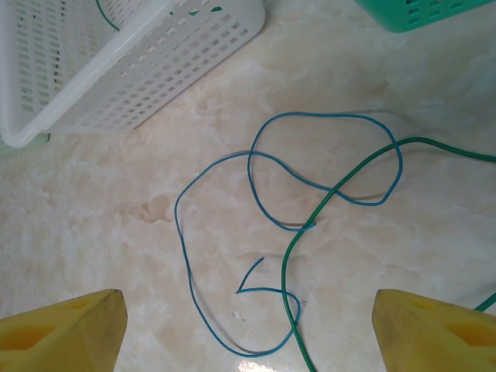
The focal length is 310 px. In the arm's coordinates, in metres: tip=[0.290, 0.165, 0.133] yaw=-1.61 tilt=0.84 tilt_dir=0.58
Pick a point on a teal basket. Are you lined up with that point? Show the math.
Teal basket: pixel (400, 15)
Where the gripper would land if lowered straight down: (352, 275)
Offset right in the image ≈ 0.045 m
Offset up in the image ≈ 0.146 m
Image right, in the arm's axes = (cos(yaw), sin(yaw)) = (cos(-1.61), sin(-1.61)) = (-0.039, -0.999)
Image up, in the arm's axes = (-sin(yaw), cos(yaw)) = (0.999, -0.039)
Move = offset right · image right + offset up · image up = 0.045 · (-0.039, -0.999) + 0.146 · (0.999, -0.039) = (0.144, -0.051) m
Target = tip + move = (0.290, 0.165) + (0.144, -0.051) = (0.434, 0.114) m
Length of the move = √(0.144² + (-0.051)²) = 0.153 m
Lined up (within 0.02 m)? 0.153 ≥ 0.02, so no
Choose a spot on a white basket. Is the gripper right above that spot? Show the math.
White basket: pixel (76, 77)
Where the gripper would land if lowered straight down: (352, 275)
Offset right in the image ≈ -0.144 m
Offset up in the image ≈ 0.131 m
Image right, in the arm's axes = (cos(yaw), sin(yaw)) = (cos(-1.61), sin(-1.61)) = (-0.039, -0.999)
Image up, in the arm's axes = (-sin(yaw), cos(yaw)) = (0.999, -0.039)
Move = offset right · image right + offset up · image up = -0.144 · (-0.039, -0.999) + 0.131 · (0.999, -0.039) = (0.136, 0.139) m
Target = tip + move = (0.290, 0.165) + (0.136, 0.139) = (0.426, 0.304) m
Length of the move = √(0.136² + 0.139²) = 0.194 m
Lined up (within 0.02 m)? 0.194 ≥ 0.02, so no
